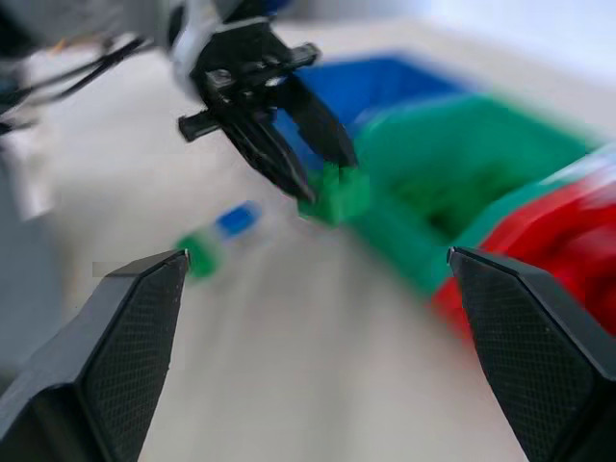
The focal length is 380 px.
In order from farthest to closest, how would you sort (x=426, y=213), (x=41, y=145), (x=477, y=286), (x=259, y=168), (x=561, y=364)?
(x=41, y=145)
(x=426, y=213)
(x=259, y=168)
(x=477, y=286)
(x=561, y=364)

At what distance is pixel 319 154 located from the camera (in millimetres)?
234

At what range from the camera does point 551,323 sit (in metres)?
0.064

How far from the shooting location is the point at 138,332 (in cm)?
7.0

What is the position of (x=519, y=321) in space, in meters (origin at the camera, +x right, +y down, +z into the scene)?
(0.041, 0.018, 0.072)

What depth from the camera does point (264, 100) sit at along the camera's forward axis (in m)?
0.229

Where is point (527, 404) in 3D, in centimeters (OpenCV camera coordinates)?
(4.2, 3.3, 7.0)

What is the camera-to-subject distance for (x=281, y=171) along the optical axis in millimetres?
190

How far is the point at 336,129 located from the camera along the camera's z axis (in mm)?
215

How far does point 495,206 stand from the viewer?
8.39 inches

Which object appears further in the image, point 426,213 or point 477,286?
point 426,213

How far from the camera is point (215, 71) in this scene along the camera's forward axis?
0.659 feet

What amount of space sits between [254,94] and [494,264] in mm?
172

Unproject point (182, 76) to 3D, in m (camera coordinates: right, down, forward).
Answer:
(-0.066, -0.083, 0.206)

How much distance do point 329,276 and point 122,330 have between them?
0.211 meters

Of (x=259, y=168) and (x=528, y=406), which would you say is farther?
(x=259, y=168)

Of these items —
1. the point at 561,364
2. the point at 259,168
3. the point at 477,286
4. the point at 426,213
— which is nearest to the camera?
the point at 561,364

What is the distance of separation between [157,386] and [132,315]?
2.0 centimetres

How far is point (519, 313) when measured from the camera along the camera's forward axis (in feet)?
0.237

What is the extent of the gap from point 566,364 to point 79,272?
0.929ft

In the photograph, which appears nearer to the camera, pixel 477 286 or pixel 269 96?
pixel 477 286

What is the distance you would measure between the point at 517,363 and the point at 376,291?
7.36 inches

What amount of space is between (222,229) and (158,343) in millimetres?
203
